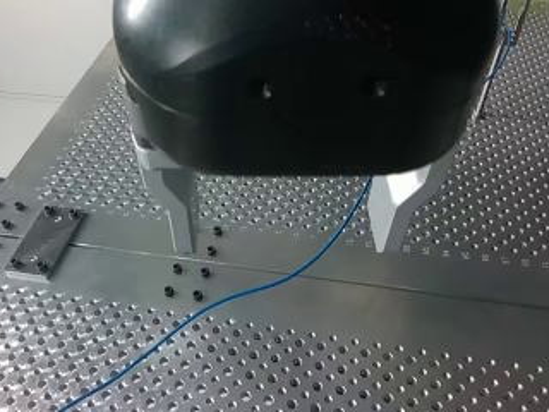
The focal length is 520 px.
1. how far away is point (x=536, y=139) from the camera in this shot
Around 70.6 centimetres.
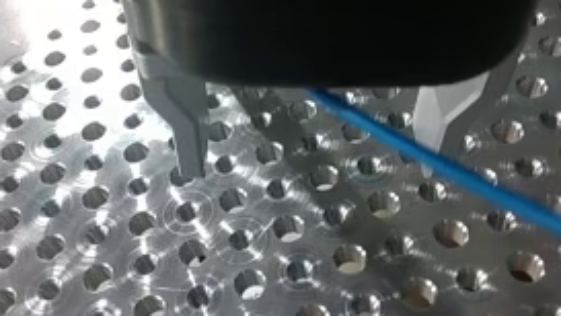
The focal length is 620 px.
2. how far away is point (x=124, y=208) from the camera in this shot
Around 19.4 centimetres.
